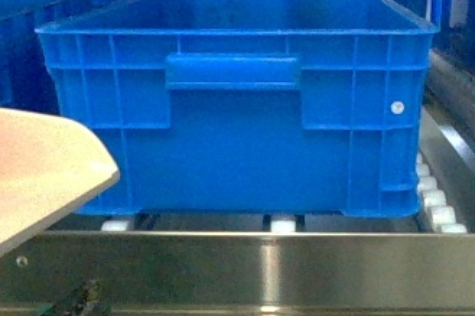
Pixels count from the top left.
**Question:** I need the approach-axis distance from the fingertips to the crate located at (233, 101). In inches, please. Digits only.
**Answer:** 13.9

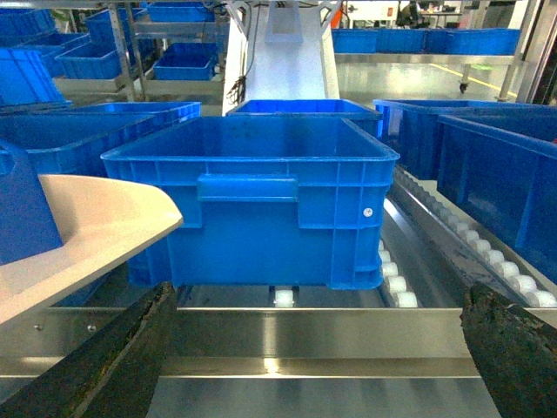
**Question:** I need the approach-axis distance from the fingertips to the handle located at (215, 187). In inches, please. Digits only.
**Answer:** 9.8

